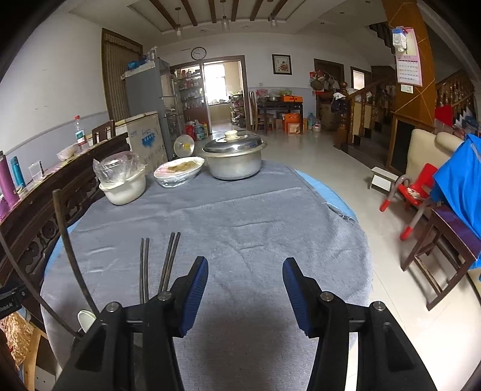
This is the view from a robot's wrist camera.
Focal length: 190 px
<question>Any idea how far the metal pot located at [233, 156] is from the white bowl located at [124, 193]?</question>
<answer>about 36.8 cm</answer>
<question>Edge to edge, how wide is the metal pot located at [233, 156]?</question>
<answer>about 19.5 cm</answer>
<question>Give me the range from the camera to the white bowl located at [124, 193].</question>
<answer>about 50.3 cm</answer>
